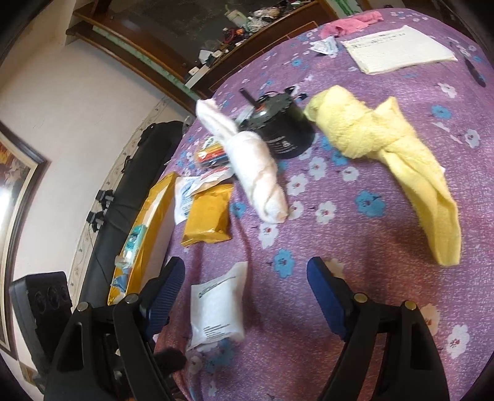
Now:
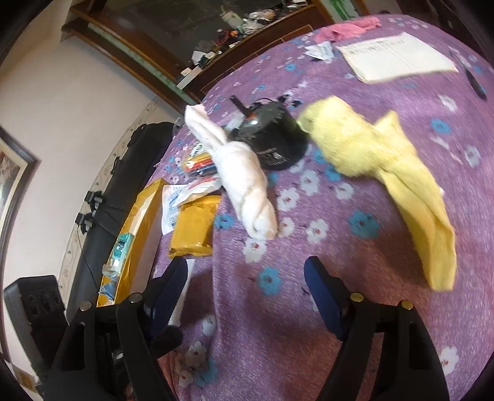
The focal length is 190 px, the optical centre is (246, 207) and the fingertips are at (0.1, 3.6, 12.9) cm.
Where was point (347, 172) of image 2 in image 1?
[351, 154]
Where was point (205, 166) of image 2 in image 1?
[217, 156]
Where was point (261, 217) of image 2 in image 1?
[271, 200]
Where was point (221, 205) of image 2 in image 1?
[234, 193]
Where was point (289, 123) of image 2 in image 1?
[296, 113]
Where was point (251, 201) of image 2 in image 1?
[261, 185]
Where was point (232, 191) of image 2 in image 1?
[244, 176]
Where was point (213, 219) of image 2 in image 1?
[226, 206]
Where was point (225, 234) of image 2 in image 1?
[240, 222]
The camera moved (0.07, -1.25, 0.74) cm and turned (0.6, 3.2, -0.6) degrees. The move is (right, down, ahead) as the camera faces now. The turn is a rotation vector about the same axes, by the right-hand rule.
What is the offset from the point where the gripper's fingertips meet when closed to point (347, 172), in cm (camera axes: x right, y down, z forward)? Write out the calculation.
Same point in image 1: (351, 154)
Lens distortion: too large to triangulate
Estimated depth ≈ 12.0 cm
Right of the camera ≈ 7.2 cm
Down from the camera ≈ -2.5 cm
From the fingertips = (right, down, depth) - fingertips = (7.2, -2.5, 12.0) - (0.1, 3.6, 12.9) = (7.1, -6.1, -0.9) cm
Between the fingers? no
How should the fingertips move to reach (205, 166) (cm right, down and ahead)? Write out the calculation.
Same point in image 1: (217, 156)
Lens distortion: small
With the camera's turn undone = (217, 156) rotated by (-0.6, -3.2, 0.6) degrees = (207, 157)
Disparity in y = 157 - 166 = -9 px, too small to triangulate
Estimated depth ≈ 22.6 cm
Right of the camera ≈ -4.9 cm
Down from the camera ≈ -5.1 cm
From the fingertips = (right, down, depth) - fingertips = (-4.9, -5.1, 22.6) - (0.1, 3.6, 12.9) = (-5.0, -8.7, 9.7) cm
Between the fingers? no
